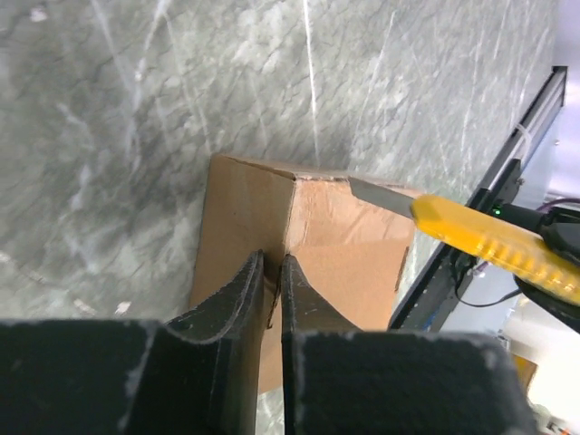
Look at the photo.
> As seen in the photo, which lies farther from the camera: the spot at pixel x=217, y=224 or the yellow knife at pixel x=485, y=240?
the spot at pixel x=217, y=224
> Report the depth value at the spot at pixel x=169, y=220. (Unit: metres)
0.171 m
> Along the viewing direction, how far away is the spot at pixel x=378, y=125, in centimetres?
26.4 cm
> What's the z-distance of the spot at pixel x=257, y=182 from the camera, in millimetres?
149 mm
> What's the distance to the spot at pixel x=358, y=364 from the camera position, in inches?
1.3 in
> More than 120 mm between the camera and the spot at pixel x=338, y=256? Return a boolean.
true
